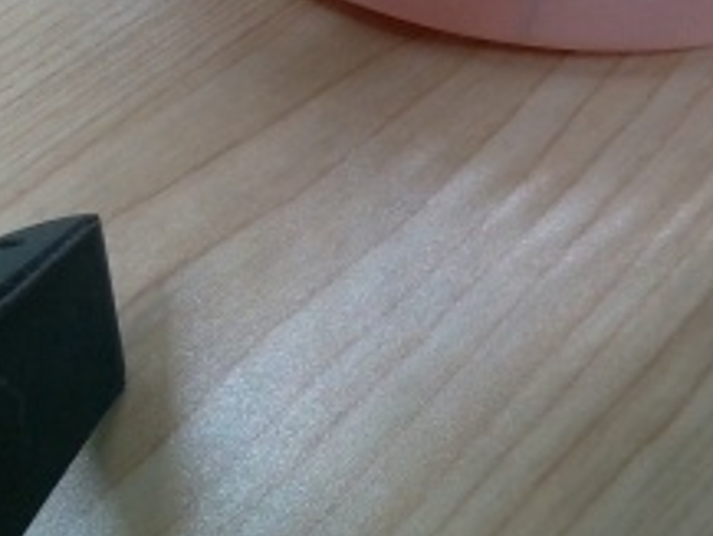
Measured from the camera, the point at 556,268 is 10 cm away.
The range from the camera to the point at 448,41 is 12 cm.
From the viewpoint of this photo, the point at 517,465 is 9 cm away.
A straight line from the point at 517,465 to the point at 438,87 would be 6 cm long.
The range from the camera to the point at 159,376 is 10 cm.
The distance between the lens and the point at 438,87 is 12 cm.
